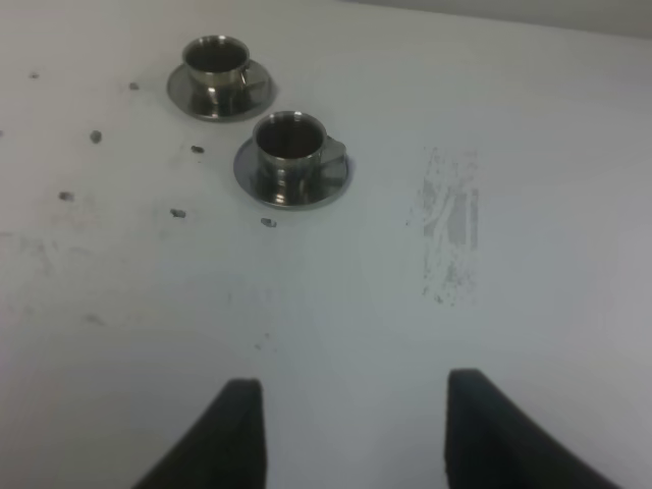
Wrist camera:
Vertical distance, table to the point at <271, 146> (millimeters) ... 31
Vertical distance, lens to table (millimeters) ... 356
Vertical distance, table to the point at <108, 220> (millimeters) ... 0
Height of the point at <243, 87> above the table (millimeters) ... 19
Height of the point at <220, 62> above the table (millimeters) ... 28
